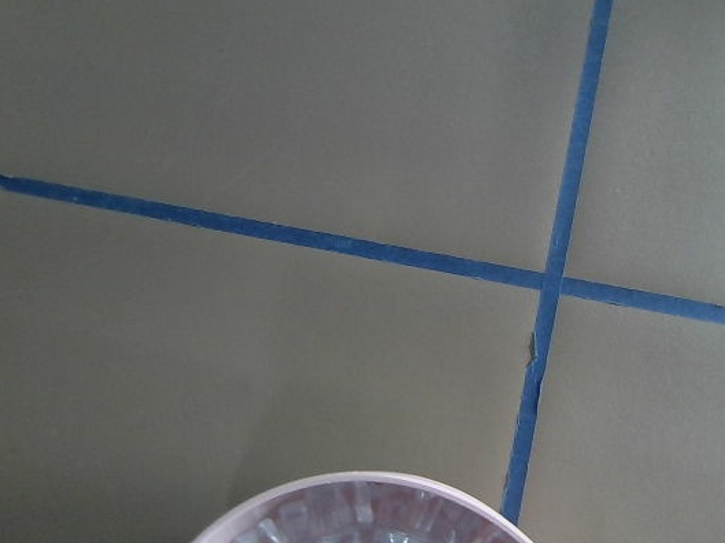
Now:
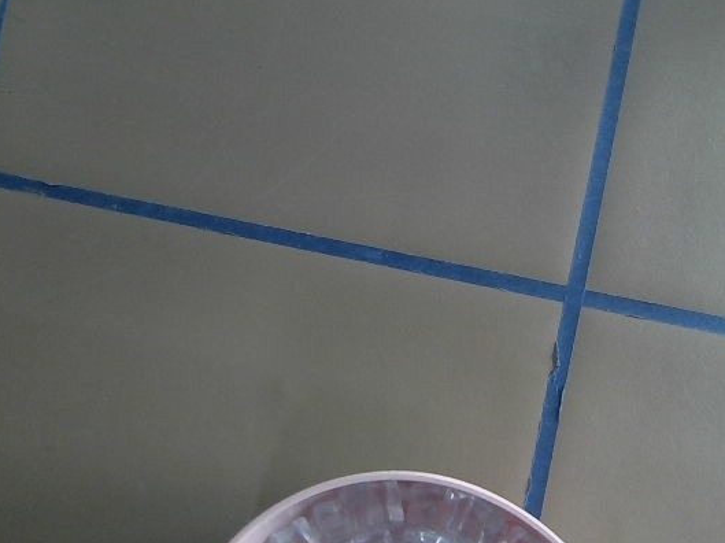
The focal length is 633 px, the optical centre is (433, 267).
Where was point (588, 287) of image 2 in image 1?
[566, 274]
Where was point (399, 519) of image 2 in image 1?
[368, 519]
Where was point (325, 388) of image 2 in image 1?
[295, 384]
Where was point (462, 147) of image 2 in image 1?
[434, 130]
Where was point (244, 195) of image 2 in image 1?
[208, 184]
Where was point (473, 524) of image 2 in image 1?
[443, 524]
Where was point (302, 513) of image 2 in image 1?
[268, 514]
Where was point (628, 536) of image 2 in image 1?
[610, 531]
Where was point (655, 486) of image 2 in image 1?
[638, 479]
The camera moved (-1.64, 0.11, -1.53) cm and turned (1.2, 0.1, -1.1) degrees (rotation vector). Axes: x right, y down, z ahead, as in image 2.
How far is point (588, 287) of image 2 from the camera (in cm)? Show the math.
Same point in image 1: (566, 274)
Lens distortion: small
Corrected for the turn = (566, 274) rotated by (-1.2, -0.1, 1.1) degrees = (565, 290)
Disparity in x = 565 - 588 = -23 px
Pixels from centre = 565 - 433 = 132 px
Depth = (focal length * move right - pixels from centre * move ahead) / disparity = (633 * (-1.64) - 132 * (-1.53)) / (-23) = (-1038.12 - (-201.96)) / (-23) = -836.16 / (-23) = 36.4 cm
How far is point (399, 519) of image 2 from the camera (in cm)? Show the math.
Same point in image 1: (368, 519)
Lens distortion: small
Corrected for the turn = (368, 519) rotated by (-1.2, -0.1, 1.1) degrees = (361, 533)
Disparity in x = 361 - 399 = -38 px
Pixels from centre = 361 - 433 = -72 px
Depth = (focal length * move right - pixels from centre * move ahead) / disparity = (633 * (-1.64) - (-72) * (-1.53)) / (-38) = (-1038.12 - 110.16) / (-38) = -1148.28 / (-38) = 30.2 cm
